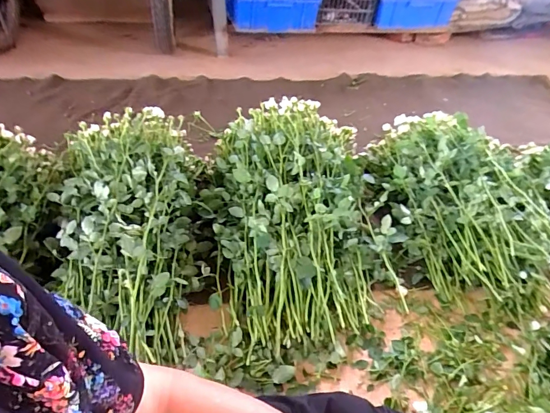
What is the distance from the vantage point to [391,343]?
812 mm

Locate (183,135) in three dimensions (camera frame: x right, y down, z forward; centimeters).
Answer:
(-26.4, -20.3, 107.5)

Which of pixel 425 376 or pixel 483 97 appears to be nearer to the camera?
pixel 425 376

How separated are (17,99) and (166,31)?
642mm

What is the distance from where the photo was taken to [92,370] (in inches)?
9.73

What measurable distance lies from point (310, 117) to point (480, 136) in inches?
17.68

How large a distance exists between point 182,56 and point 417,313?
1.461 meters

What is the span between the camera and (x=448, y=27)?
1997 mm

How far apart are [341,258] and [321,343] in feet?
0.645

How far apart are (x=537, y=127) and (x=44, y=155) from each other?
1.652m

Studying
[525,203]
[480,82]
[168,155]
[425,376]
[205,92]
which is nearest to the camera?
[425,376]

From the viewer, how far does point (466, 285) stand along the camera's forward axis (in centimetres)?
91.2

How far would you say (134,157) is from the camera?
0.875 meters

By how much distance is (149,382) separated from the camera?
0.320 m

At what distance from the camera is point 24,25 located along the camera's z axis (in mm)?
1698

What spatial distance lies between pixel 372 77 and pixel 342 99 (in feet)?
0.747

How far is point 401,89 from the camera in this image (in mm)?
1577

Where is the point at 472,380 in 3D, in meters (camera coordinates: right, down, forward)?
(0.381, 0.337, 0.762)

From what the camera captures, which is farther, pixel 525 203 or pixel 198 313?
pixel 525 203

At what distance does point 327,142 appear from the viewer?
37.56 inches

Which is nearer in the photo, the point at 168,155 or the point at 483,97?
the point at 168,155

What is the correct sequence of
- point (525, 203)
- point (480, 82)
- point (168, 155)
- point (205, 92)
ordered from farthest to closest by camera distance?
point (480, 82), point (205, 92), point (525, 203), point (168, 155)

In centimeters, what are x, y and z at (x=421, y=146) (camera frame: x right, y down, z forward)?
(39.7, -16.2, 106.1)
